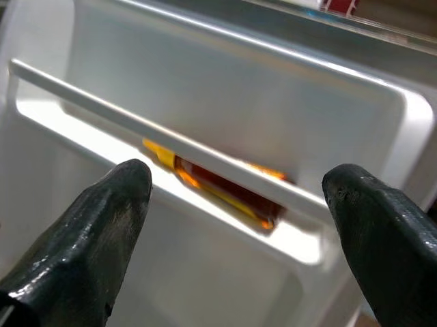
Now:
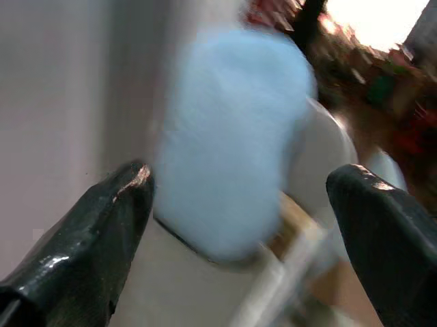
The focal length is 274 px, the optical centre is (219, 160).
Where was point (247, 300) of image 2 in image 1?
out of view
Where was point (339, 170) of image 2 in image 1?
on the gripper
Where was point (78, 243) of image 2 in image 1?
on the gripper
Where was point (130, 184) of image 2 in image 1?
on the gripper
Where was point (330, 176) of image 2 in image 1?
on the gripper
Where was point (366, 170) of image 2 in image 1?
on the gripper
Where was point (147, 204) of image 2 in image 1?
on the gripper
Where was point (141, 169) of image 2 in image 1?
on the gripper
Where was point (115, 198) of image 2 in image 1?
on the gripper
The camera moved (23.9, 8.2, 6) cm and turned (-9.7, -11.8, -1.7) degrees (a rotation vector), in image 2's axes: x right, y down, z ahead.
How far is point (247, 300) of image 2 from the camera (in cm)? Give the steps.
In image 1: out of view, so can't triangulate
Depth ≈ 50.5 cm
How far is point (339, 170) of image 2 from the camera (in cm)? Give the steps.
In image 1: it moves with the camera, so can't triangulate
Depth ≈ 10.1 cm
